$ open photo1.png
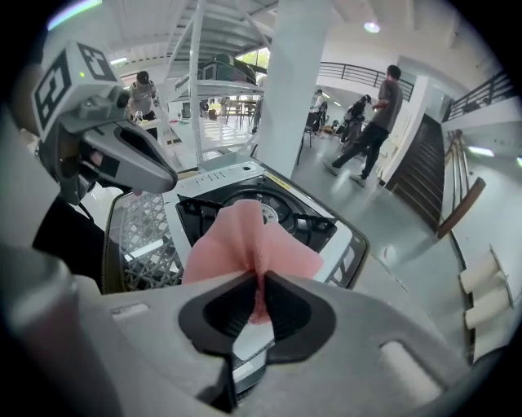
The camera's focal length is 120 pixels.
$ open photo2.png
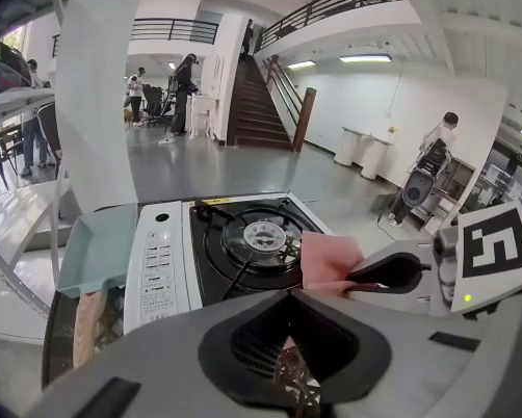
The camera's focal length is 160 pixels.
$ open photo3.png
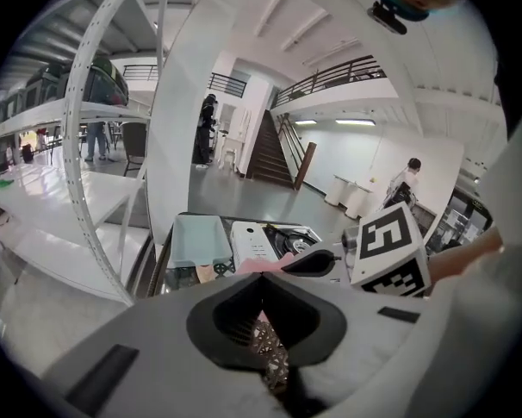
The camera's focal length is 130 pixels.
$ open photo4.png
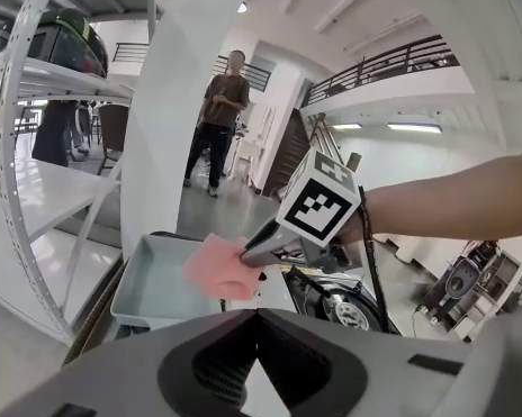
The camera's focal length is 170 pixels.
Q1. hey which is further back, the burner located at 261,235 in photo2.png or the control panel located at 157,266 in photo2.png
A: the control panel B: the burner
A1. B: the burner

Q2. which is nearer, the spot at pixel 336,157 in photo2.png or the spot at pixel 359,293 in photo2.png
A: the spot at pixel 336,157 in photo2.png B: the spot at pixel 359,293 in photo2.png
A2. B: the spot at pixel 359,293 in photo2.png

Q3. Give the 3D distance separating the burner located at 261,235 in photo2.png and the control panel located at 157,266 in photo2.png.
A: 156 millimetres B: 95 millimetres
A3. A: 156 millimetres

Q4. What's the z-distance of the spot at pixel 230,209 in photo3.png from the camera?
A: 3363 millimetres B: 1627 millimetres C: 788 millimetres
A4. B: 1627 millimetres

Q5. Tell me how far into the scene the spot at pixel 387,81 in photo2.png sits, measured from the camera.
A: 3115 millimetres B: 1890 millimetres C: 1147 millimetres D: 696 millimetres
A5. B: 1890 millimetres

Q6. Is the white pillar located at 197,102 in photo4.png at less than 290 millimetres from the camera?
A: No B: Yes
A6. A: No

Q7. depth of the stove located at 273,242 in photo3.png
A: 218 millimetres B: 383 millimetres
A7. B: 383 millimetres

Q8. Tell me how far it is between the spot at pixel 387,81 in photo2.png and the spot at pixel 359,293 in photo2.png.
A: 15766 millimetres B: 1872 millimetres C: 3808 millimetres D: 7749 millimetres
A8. C: 3808 millimetres

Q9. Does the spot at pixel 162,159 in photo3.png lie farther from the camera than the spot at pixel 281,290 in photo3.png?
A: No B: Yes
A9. B: Yes

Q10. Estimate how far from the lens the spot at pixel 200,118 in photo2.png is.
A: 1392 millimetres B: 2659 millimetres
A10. B: 2659 millimetres

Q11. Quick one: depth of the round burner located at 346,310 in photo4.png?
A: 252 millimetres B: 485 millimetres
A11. A: 252 millimetres

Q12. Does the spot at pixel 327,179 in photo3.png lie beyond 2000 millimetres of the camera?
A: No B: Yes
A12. B: Yes

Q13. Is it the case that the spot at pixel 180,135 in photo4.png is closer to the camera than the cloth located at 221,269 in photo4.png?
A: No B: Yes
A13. A: No

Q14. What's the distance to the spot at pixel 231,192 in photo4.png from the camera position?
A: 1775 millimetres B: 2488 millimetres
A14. B: 2488 millimetres

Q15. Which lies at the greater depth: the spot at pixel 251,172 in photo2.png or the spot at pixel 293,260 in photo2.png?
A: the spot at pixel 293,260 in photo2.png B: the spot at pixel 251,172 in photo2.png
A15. B: the spot at pixel 251,172 in photo2.png

